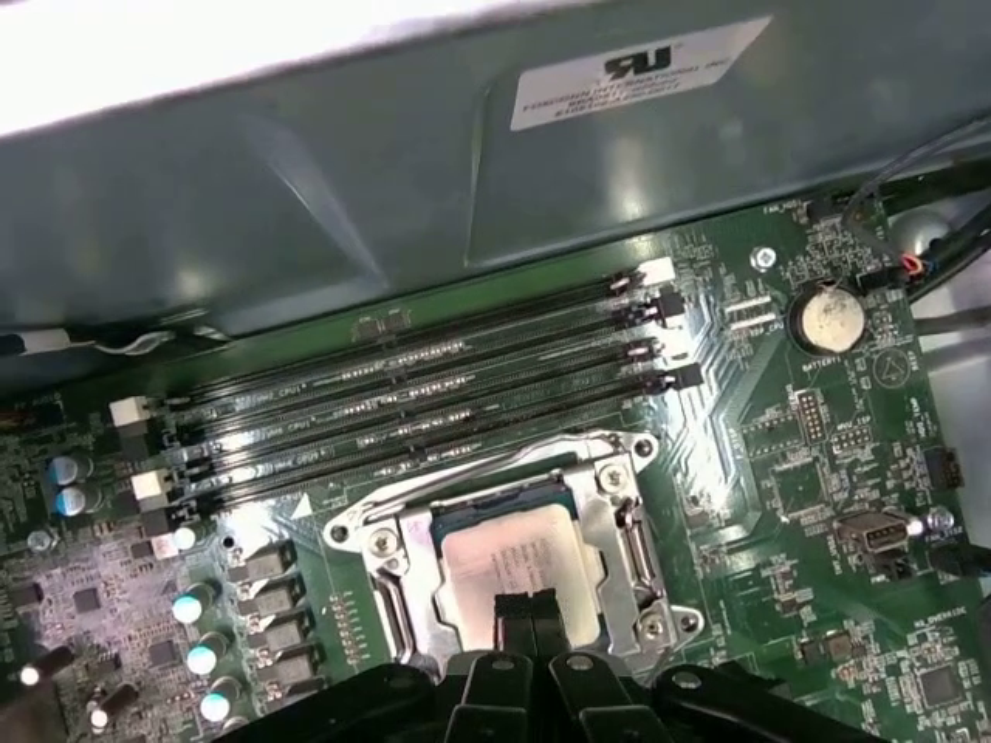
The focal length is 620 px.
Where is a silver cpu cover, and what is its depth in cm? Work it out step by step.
Location: (562, 527)
Opposite edges: (380, 611), (653, 540)
Size in pixels = sqrt((653 - 380)^2 + (611 - 540)^2) = 282 px
Actual size: about 8.3 cm
Depth = focal length * actual size / size in pixels = 620 * 8.3 / 282 = 18.2 cm
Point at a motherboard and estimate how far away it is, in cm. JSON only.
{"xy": [214, 511], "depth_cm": 17.6}
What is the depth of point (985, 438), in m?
0.210
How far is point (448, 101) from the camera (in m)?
0.070
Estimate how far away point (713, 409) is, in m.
0.189
